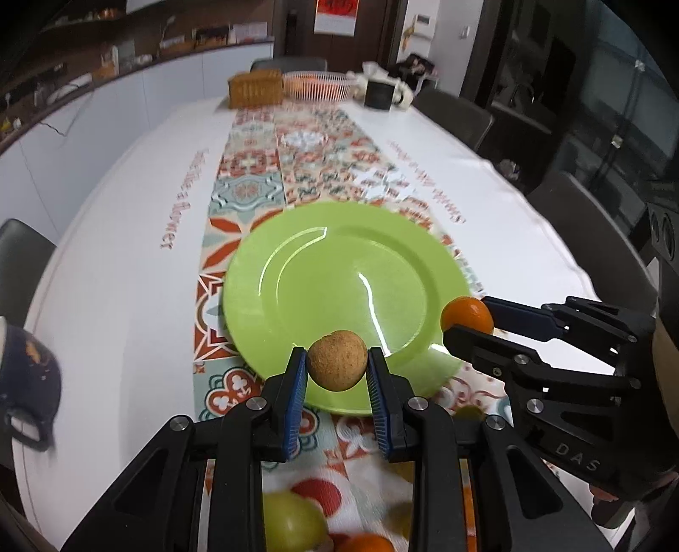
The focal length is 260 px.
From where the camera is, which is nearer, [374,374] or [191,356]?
[374,374]

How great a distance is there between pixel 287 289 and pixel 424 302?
122mm

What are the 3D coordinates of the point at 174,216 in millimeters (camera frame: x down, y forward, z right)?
(-91, 277, -205)

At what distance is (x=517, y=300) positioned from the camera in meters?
0.253

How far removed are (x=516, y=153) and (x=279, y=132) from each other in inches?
91.24

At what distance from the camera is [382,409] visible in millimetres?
78

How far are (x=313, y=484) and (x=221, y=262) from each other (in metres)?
0.211

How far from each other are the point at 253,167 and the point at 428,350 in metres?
0.349

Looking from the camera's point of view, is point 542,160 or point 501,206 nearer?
point 501,206

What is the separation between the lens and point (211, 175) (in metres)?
0.339

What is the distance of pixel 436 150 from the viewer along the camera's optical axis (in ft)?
1.611

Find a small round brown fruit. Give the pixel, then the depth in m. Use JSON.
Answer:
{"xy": [337, 364], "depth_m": 0.105}

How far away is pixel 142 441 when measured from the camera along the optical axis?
130 mm

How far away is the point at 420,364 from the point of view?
0.182m

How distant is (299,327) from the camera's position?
7.92 inches

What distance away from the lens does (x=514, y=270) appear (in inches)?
11.18

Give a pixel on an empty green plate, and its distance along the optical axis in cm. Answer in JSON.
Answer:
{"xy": [340, 271], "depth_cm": 24.0}

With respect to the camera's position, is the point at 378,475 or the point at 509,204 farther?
the point at 509,204

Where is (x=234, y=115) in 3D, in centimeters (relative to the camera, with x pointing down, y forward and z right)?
(-45.6, 53.8, -27.0)
